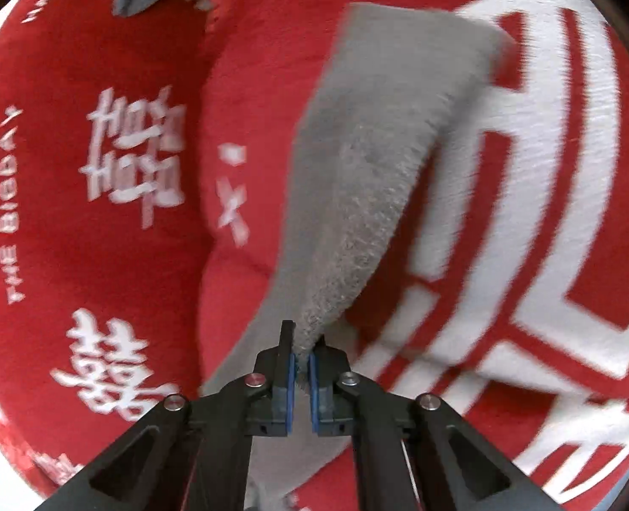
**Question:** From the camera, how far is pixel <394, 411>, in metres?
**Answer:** Roughly 0.067 metres.

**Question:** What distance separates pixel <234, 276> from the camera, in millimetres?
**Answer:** The depth is 258 millimetres.

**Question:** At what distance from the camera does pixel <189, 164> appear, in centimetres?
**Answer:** The camera is 32.3 centimetres from pixel <189, 164>.

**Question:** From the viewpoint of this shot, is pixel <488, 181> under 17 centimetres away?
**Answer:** Yes

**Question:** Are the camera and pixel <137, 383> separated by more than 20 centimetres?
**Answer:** Yes

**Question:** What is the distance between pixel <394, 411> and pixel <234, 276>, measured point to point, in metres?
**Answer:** Somewhere around 0.219 metres.

